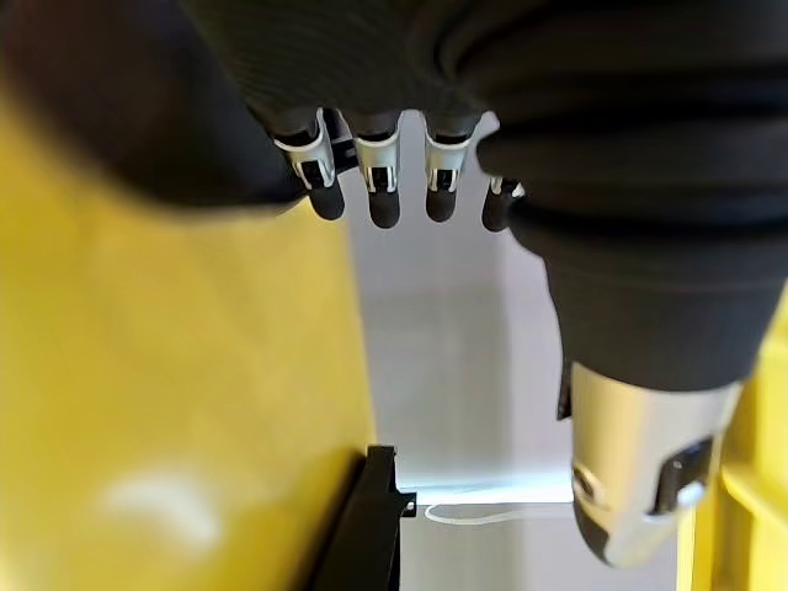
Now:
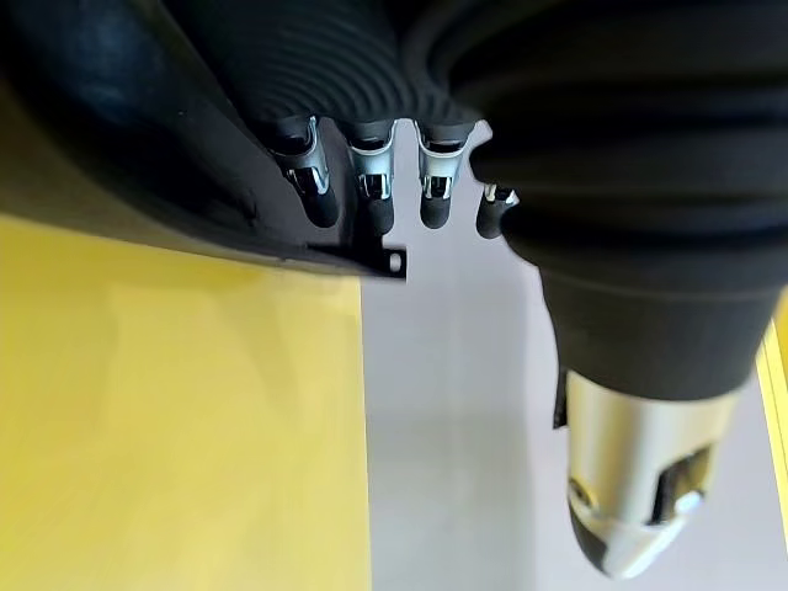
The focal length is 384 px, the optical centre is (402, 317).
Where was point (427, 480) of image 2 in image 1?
[420, 357]
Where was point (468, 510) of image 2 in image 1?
[455, 376]
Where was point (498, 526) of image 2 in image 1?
[479, 385]
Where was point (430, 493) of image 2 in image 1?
[423, 366]
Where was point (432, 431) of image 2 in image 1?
[420, 318]
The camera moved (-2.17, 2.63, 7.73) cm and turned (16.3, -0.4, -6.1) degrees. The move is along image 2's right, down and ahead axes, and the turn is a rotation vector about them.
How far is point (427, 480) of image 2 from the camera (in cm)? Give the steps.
In image 1: (420, 357)
Lens distortion: small
With the camera's turn undone = (420, 357) rotated by (-16.3, 0.4, 6.1) degrees = (413, 476)
Shift in x = 413 - 427 = -14 px
Pixels from centre = 413 - 402 = 11 px
Depth = (focal length * move right - pixels from centre * move ahead) / shift = (384 * (-2.17) - 11 * 7.73) / (-14) = (-833.28 - 85.03) / (-14) = -918.31 / (-14) = 65.6 cm
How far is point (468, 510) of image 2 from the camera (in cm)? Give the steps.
In image 1: (455, 376)
Lens distortion: small
With the camera's turn undone = (455, 376) rotated by (-16.3, 0.4, 6.1) degrees = (449, 503)
Shift in x = 449 - 468 = -19 px
Pixels from centre = 449 - 402 = 47 px
Depth = (focal length * move right - pixels from centre * move ahead) / shift = (384 * (-2.17) - 47 * 7.73) / (-19) = (-833.28 - 363.31) / (-19) = -1196.59 / (-19) = 63.0 cm
